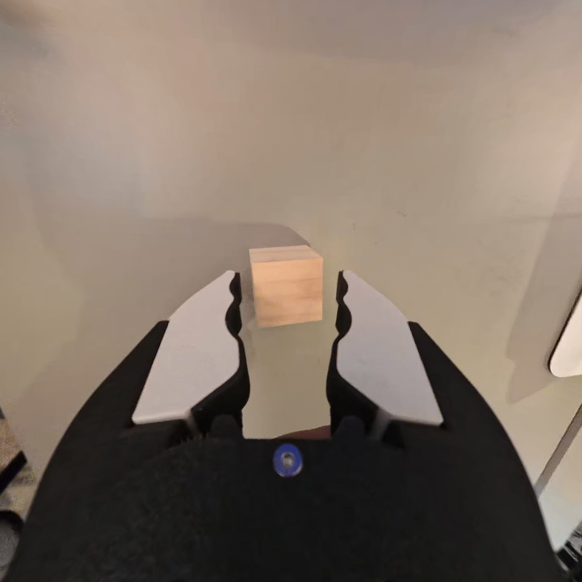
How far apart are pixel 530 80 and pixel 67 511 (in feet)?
0.950

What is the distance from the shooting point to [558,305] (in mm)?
238

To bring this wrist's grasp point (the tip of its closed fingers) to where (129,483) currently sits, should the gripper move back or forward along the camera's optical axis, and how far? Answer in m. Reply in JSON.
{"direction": "back", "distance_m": 0.098}

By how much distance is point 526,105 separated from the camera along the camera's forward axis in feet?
0.539

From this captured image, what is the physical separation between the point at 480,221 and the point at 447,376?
0.173 metres

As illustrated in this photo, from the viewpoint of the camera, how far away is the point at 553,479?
1.210 ft

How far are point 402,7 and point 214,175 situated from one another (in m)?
0.137

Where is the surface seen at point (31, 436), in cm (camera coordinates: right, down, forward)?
(-18.9, 10.6, 17.7)

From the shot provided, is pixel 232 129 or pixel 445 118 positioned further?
pixel 445 118

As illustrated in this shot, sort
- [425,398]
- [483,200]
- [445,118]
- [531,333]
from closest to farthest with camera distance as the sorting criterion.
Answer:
[425,398] → [445,118] → [483,200] → [531,333]

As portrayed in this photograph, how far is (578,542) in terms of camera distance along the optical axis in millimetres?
2140

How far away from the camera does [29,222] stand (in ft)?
0.437

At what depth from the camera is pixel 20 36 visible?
0.109 m

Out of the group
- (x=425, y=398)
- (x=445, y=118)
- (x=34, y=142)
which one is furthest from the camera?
(x=445, y=118)

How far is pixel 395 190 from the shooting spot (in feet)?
0.550

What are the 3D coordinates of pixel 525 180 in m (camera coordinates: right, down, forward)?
(0.177, -0.083, 0.184)

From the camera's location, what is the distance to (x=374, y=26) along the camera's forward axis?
134 mm

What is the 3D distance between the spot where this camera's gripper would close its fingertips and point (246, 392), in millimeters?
81

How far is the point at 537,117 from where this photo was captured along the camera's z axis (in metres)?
0.169

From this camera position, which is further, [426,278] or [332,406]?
[426,278]

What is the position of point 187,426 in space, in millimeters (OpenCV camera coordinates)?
(-26, 34, 61)

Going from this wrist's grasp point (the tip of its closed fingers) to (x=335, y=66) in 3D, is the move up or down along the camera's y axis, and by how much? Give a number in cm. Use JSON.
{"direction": "up", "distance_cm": 11.6}

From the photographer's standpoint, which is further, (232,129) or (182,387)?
(232,129)

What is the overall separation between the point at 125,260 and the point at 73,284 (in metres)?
0.034

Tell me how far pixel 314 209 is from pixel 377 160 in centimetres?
5.1

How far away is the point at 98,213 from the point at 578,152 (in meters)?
0.334

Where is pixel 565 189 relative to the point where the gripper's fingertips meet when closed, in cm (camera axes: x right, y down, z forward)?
(21.8, -7.0, 5.0)
